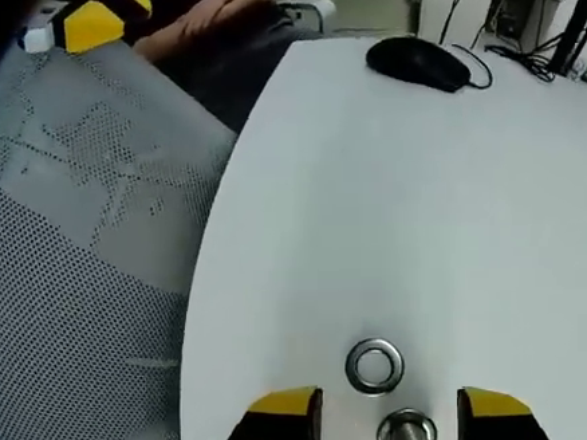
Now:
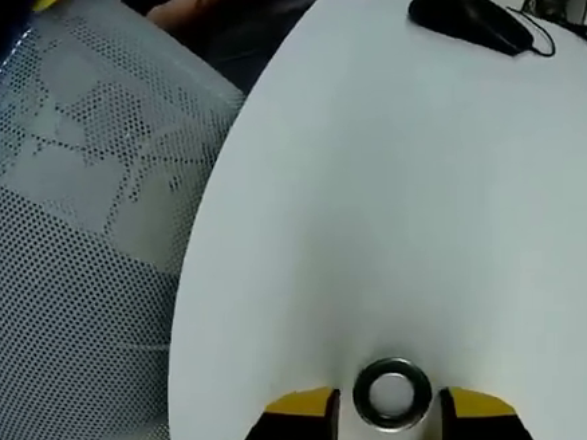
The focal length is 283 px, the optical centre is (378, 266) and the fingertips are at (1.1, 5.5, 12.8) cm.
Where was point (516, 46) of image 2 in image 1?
[454, 83]
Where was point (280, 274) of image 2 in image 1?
[276, 284]
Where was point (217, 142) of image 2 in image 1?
[215, 176]
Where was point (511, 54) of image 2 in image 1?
[451, 91]
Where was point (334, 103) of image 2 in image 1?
[308, 146]
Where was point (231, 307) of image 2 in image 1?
[234, 315]
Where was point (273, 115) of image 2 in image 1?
[261, 154]
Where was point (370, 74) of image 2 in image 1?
[334, 119]
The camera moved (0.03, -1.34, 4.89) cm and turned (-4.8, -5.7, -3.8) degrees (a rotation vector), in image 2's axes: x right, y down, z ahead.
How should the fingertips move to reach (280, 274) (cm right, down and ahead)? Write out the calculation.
Same point in image 1: (276, 284)
Lens distortion: too large to triangulate
Depth ≈ 14.0 cm
Right of the camera ≈ -5.0 cm
Down from the camera ≈ 0.4 cm
Offset = (right, down, depth) - fingertips = (-5.0, 0.4, 14.0) - (1.1, 5.5, 12.8) = (-6.1, -5.1, 1.2) cm
If I closed now, would that point be between the fingertips? no
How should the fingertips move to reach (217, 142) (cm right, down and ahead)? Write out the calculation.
Same point in image 1: (215, 176)
Lens distortion: significant, but it mostly cancels in the depth
Corrected for the turn = (215, 176) rotated by (4.8, 5.7, 3.8) degrees = (253, 145)
Parallax in x = 253 - 217 = 36 px
Pixels from centre = 253 - 378 = -125 px
Depth = (focal length × move right - pixels from centre × move ahead) / parallax = (283 × 0.03 - (-125) × 4.89) / 36 = (8.49 - (-611.25)) / 36 = 619.74 / 36 = 17.2 cm
Right of the camera ≈ -12.0 cm
Down from the camera ≈ -9.2 cm
Offset = (right, down, depth) - fingertips = (-12.0, -9.2, 17.2) - (1.1, 5.5, 12.8) = (-13.1, -14.7, 4.4) cm
If I closed now, would that point be between the fingertips? no
